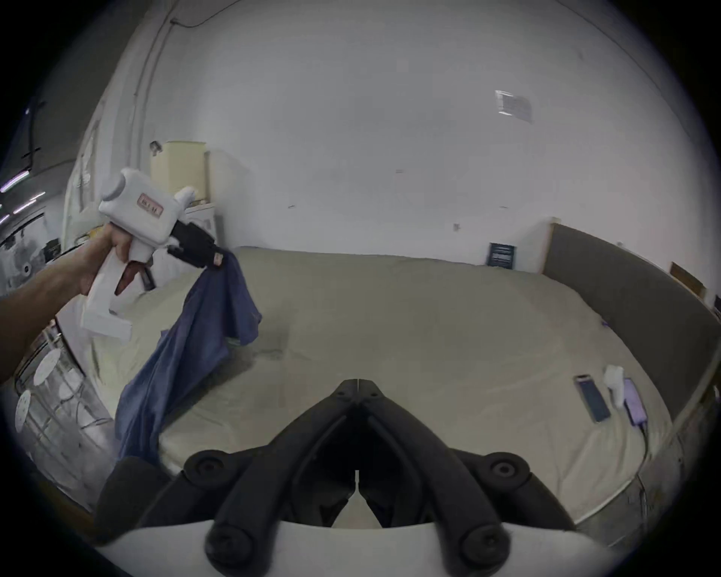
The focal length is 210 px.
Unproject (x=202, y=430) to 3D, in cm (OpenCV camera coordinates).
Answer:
(-27.2, 24.5, 24.7)

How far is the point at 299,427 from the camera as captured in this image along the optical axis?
0.219 feet

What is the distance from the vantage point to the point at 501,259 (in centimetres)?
107.8

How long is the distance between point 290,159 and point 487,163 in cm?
113.5

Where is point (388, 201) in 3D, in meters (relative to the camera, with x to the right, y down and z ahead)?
(0.153, -0.476, 1.100)

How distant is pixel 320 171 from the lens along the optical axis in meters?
1.097

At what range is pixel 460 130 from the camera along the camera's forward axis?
0.847m

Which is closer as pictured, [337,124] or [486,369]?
[486,369]

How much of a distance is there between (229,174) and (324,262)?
103.9 cm

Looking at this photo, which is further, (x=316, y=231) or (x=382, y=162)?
(x=316, y=231)

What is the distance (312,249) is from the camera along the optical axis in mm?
1303

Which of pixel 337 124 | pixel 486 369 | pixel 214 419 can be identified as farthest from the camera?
pixel 337 124

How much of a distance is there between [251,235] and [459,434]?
1.557 meters

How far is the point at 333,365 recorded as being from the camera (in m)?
0.421

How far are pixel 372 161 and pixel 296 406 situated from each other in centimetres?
114.6

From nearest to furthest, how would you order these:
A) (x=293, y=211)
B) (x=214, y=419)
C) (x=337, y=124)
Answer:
(x=214, y=419), (x=337, y=124), (x=293, y=211)

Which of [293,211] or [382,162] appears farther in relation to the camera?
[293,211]

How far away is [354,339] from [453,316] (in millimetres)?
303

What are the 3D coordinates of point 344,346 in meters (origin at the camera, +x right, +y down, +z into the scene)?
(-0.036, 0.132, 0.474)

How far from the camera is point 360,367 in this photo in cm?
42.1

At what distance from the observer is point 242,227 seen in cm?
134.7

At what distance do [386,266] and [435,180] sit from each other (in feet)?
1.783

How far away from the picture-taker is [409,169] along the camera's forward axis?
3.285 ft
